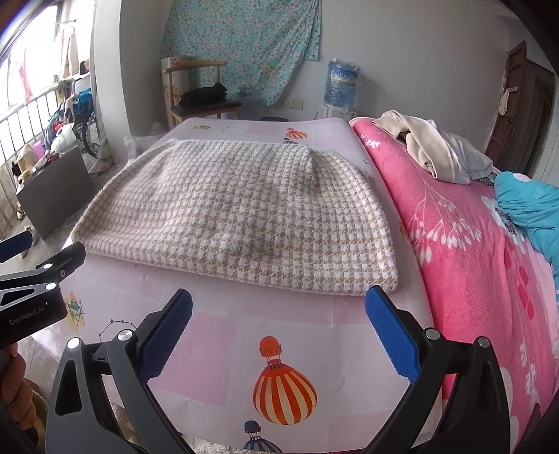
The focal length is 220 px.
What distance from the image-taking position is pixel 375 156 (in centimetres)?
47.8

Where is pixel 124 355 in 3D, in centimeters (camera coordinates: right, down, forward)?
(-5.3, 4.3, 5.2)

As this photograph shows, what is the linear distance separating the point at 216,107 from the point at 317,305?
124.1 centimetres

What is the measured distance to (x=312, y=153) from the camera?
1.197 feet

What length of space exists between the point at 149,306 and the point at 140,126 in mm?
1665

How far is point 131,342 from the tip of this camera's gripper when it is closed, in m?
0.090

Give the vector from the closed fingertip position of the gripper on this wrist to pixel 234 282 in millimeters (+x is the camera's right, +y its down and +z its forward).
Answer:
(-50, 23, 113)

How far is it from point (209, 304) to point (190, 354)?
0.062 meters

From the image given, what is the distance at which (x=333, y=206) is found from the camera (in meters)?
0.292

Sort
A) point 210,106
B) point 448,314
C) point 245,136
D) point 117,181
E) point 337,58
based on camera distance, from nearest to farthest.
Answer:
1. point 448,314
2. point 117,181
3. point 245,136
4. point 210,106
5. point 337,58

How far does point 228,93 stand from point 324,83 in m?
0.826

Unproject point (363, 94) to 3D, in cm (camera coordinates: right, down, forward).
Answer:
(76.4, -121.2, 149.6)

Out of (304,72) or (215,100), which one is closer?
(215,100)

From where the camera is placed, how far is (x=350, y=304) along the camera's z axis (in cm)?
23.1

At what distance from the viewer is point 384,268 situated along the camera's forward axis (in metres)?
0.227

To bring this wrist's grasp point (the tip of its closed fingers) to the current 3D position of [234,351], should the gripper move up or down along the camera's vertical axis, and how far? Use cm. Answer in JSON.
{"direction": "down", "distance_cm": 8.5}

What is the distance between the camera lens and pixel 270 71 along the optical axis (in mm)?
1427

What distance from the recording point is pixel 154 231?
25.1cm

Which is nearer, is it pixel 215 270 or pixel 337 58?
pixel 215 270

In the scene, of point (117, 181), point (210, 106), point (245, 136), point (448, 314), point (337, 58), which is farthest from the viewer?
point (337, 58)

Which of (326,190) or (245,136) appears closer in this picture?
(326,190)

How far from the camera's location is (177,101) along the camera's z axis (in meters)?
1.307

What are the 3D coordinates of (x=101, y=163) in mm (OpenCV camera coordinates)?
(-1469, -567, 1280)

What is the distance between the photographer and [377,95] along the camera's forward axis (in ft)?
4.875

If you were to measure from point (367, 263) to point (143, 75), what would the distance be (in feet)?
6.211

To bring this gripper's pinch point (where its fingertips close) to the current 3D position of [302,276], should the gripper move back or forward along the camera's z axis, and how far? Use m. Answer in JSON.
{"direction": "forward", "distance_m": 0.097}

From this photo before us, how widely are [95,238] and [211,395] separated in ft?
0.885
